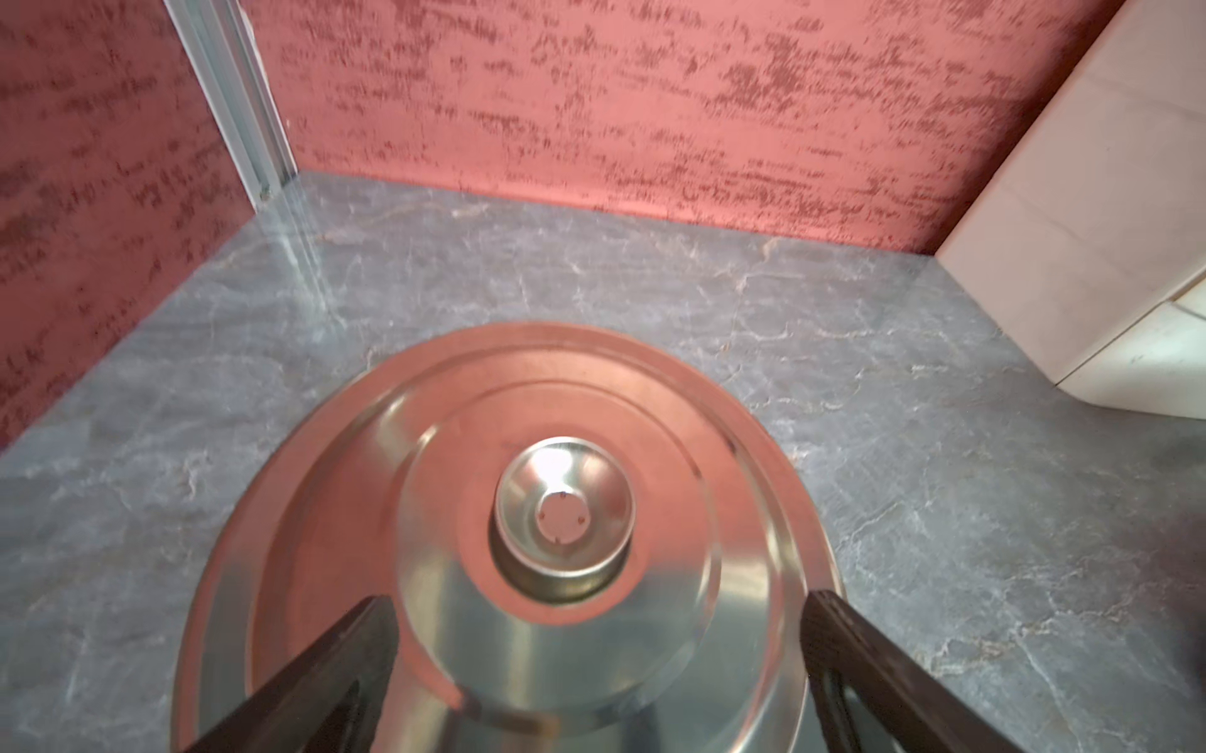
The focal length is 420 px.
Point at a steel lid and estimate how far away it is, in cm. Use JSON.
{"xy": [534, 479], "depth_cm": 18.4}
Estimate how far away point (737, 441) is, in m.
0.237
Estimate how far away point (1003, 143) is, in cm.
39.5
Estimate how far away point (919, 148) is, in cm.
39.7
